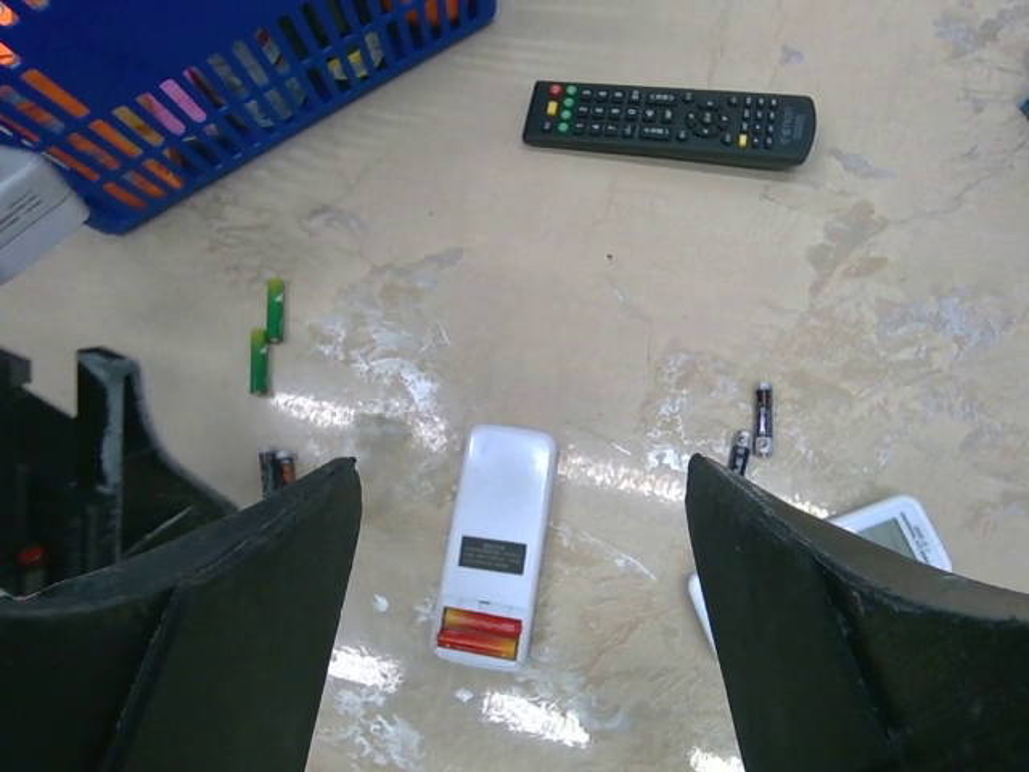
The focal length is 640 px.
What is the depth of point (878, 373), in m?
0.374
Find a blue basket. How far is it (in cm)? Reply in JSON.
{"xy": [148, 97], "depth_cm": 37.3}
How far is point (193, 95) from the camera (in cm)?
37.9
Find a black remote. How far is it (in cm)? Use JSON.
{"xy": [756, 129], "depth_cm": 39.5}
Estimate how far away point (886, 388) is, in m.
0.371
